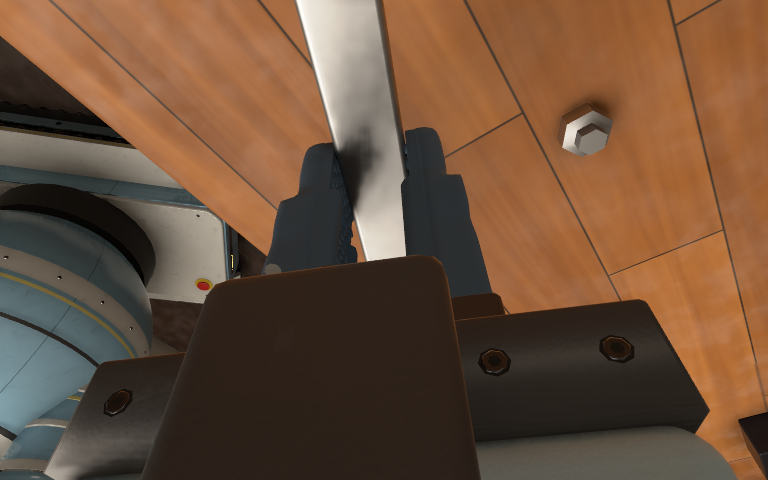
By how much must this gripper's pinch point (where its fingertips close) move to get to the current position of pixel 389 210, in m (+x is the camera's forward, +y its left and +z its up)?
(0.000, -0.004, -0.014)

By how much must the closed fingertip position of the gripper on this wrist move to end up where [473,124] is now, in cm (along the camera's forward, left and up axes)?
(16.6, -6.6, 5.8)

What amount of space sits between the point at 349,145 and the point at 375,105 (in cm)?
1.5

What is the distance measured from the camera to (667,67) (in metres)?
0.30

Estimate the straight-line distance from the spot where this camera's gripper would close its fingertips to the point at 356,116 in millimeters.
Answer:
27

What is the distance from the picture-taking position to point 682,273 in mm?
428

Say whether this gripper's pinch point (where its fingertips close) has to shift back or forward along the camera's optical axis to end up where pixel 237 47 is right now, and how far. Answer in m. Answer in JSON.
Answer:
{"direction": "forward", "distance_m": 0.128}

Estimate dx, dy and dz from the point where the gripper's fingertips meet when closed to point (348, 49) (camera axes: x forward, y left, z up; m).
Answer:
(-0.036, 0.007, 0.027)

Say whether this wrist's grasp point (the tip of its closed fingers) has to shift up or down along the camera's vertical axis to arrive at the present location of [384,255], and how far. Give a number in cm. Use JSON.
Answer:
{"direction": "down", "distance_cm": 3.0}

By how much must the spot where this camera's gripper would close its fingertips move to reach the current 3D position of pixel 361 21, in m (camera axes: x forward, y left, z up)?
(-0.041, 0.003, 0.032)

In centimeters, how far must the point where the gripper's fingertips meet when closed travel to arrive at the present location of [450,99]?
17.6

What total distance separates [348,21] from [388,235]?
74 millimetres

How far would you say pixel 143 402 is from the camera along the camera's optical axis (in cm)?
7.3

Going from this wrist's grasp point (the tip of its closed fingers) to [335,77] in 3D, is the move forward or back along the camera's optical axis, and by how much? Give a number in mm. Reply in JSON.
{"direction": "back", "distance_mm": 31}

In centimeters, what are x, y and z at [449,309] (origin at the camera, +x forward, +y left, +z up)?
(5.1, -0.7, -0.8)

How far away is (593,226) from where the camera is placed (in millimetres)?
388

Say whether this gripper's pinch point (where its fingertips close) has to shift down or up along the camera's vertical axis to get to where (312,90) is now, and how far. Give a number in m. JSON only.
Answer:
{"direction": "up", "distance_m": 0.077}

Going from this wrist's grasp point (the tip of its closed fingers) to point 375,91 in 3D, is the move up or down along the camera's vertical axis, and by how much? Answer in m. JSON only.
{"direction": "up", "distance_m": 0.018}

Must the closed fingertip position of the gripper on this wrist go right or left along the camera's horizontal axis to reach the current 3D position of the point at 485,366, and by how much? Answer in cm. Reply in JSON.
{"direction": "right", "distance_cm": 1.8}
